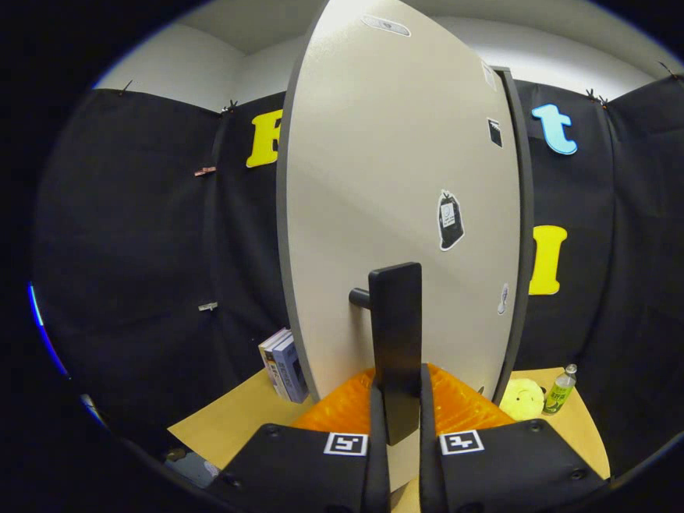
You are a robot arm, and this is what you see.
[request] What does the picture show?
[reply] A fisheye view of a gripper in front of a pale panel with a dark handle and stickers, with books, a yellow round toy and a bottle nearby, and black sheets with colourful letters behind.
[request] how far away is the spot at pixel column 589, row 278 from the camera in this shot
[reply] about 0.609 meters
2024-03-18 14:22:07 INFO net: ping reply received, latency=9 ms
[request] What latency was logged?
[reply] 9 ms
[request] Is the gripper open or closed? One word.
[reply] Closed
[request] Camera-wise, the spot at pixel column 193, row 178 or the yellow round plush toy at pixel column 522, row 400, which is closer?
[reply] the yellow round plush toy at pixel column 522, row 400
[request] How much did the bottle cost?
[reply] Can't tell from the photo.
